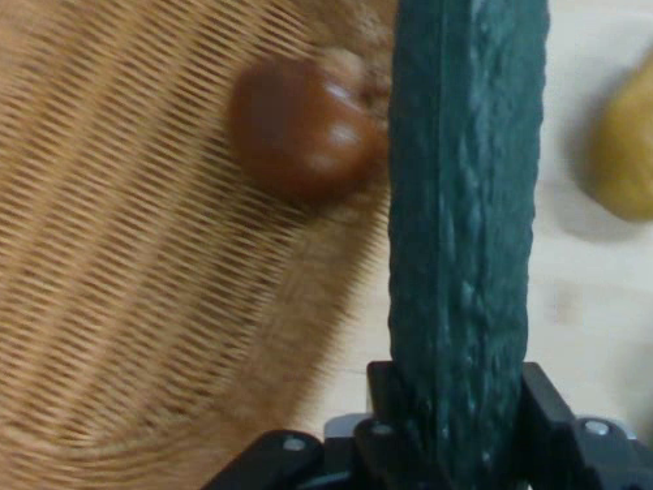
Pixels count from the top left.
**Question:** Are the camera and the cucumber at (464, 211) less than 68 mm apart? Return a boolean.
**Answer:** False

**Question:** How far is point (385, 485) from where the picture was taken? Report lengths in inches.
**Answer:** Approximately 4.5 in.

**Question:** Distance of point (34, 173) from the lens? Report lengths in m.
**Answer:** Approximately 0.405 m.

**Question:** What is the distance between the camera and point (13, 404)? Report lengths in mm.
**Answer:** Approximately 388 mm.

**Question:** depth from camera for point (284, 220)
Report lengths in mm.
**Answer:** Approximately 397 mm.

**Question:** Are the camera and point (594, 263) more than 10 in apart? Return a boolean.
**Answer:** True

